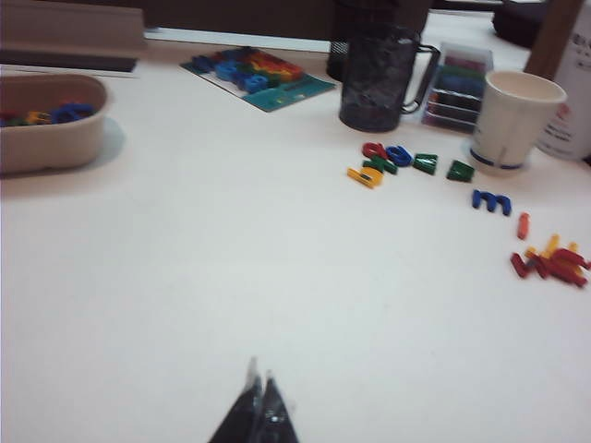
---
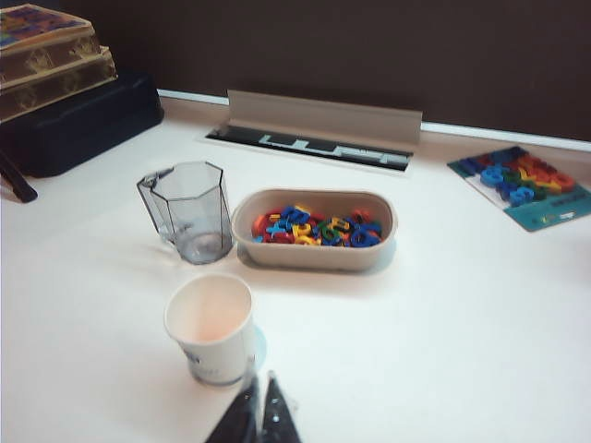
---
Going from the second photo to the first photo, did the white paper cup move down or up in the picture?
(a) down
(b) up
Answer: (b) up
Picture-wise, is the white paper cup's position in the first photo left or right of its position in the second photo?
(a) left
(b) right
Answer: (b) right
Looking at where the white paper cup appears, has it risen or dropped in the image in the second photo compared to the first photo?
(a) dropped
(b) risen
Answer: (a) dropped
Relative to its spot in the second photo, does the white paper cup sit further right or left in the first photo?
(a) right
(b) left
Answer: (a) right
